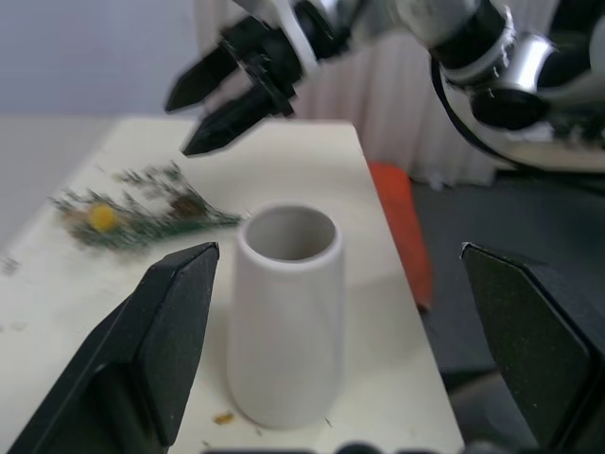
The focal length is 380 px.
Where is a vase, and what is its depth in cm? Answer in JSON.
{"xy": [283, 311], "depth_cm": 18.5}
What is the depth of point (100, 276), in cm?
34.0
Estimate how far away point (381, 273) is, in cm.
35.8
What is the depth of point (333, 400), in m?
0.249
